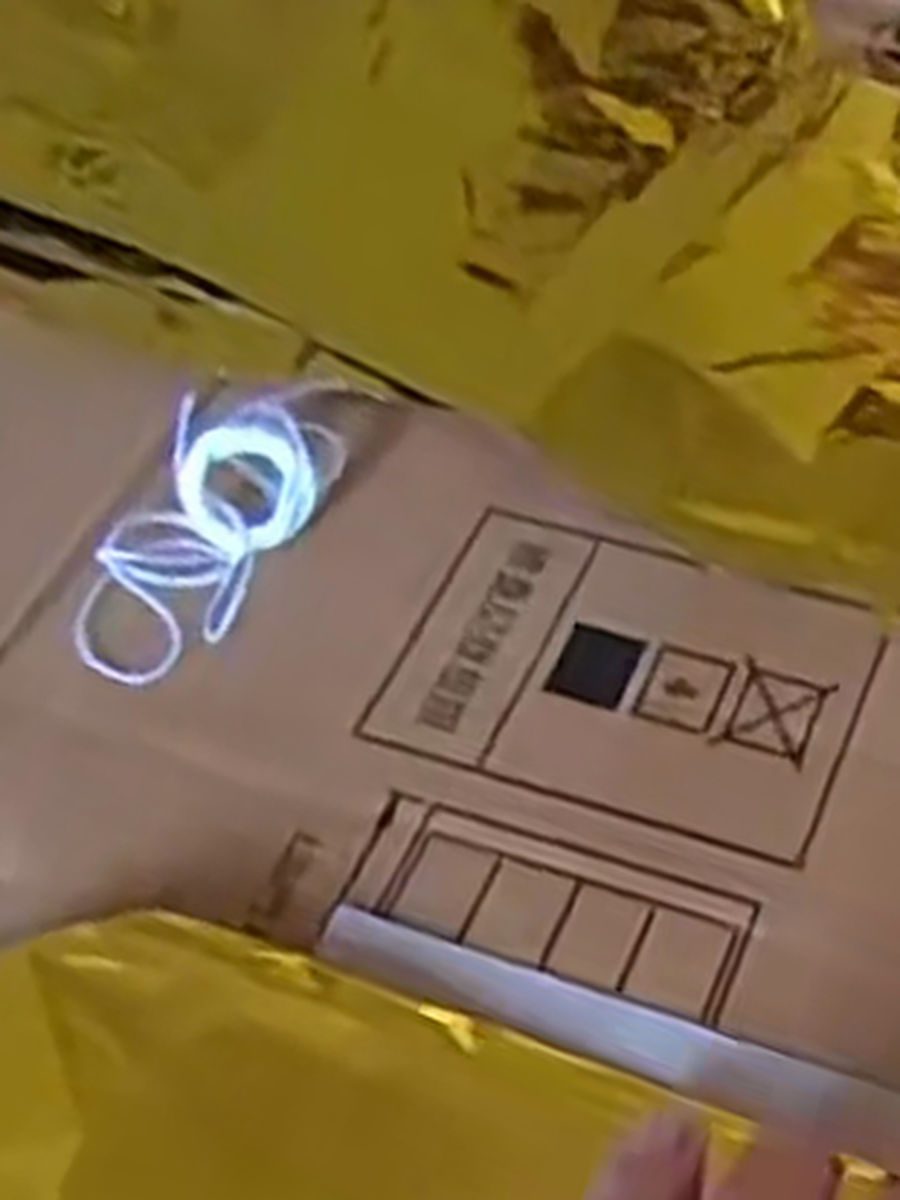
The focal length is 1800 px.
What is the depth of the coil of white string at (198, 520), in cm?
36.9
